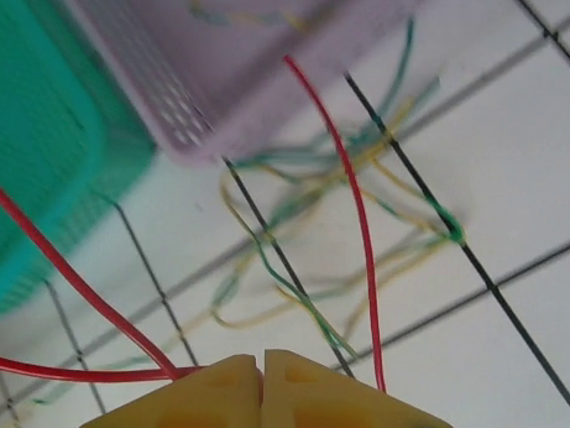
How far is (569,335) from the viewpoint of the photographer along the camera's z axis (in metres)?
0.27

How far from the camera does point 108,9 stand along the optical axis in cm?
32.2

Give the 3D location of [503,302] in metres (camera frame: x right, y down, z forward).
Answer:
(0.121, 0.049, 0.279)

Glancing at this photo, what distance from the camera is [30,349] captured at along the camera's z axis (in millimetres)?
415

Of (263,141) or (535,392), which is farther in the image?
(263,141)

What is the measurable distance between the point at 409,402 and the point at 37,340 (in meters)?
0.31

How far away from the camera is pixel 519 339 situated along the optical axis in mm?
276

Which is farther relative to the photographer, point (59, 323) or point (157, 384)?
point (59, 323)

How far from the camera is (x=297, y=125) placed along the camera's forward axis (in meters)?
0.32

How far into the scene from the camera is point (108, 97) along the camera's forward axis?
1.196ft

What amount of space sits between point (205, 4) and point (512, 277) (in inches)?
10.64

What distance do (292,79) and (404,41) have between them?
99mm

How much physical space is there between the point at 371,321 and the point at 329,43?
16.5 centimetres

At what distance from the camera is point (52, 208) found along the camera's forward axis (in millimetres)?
266

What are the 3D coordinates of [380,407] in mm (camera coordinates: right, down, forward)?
(13, 27, 71)

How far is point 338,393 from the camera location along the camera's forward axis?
0.245 ft

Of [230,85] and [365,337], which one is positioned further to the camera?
[230,85]
